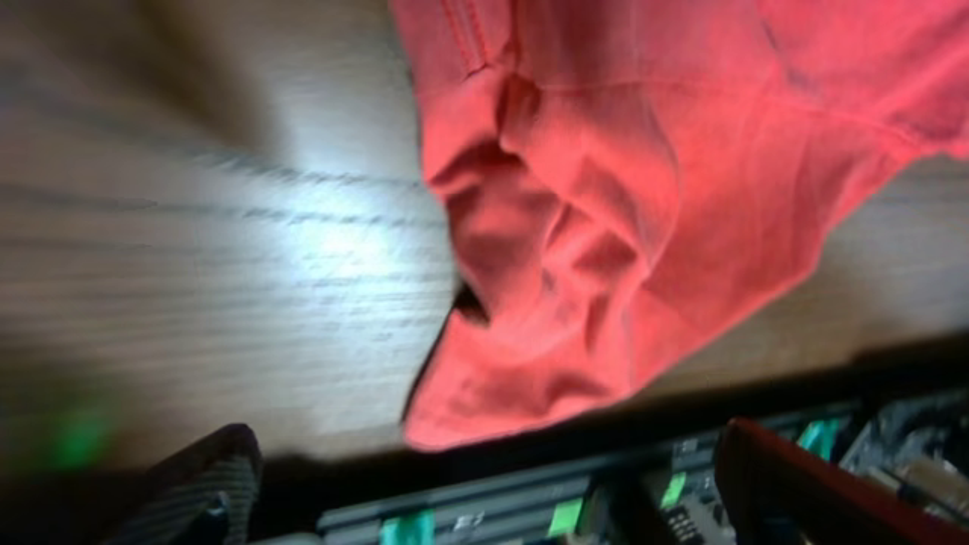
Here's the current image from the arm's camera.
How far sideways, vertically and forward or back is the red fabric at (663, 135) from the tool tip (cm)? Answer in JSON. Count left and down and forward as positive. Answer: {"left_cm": -5.9, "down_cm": -4.2, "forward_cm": 9.6}
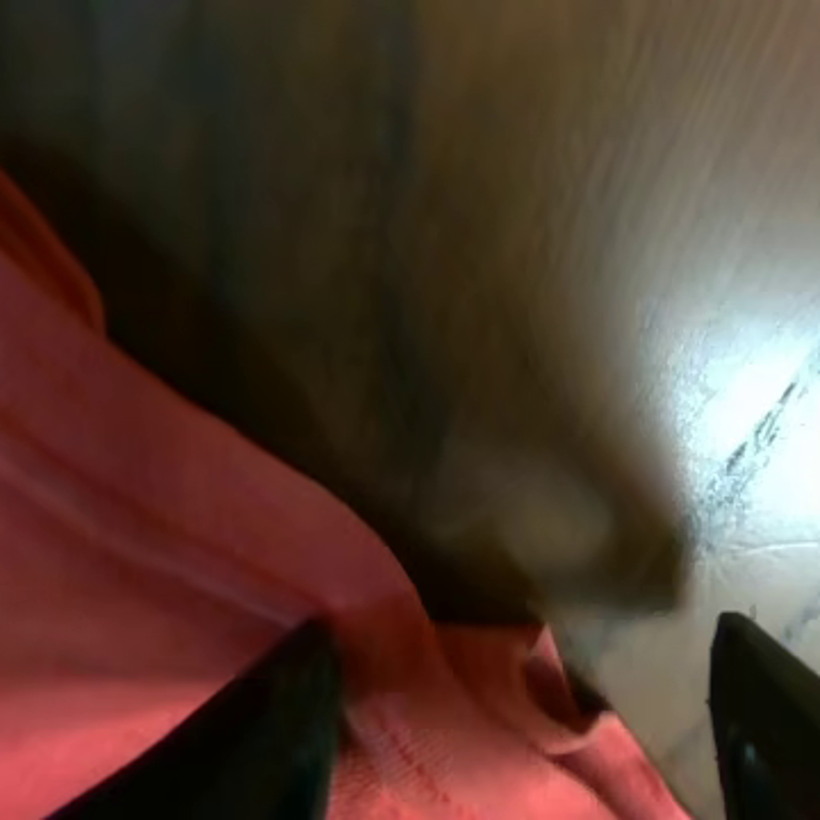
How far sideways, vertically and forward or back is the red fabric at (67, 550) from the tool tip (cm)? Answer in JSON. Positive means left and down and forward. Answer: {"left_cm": 5.0, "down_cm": -2.3, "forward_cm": -0.4}
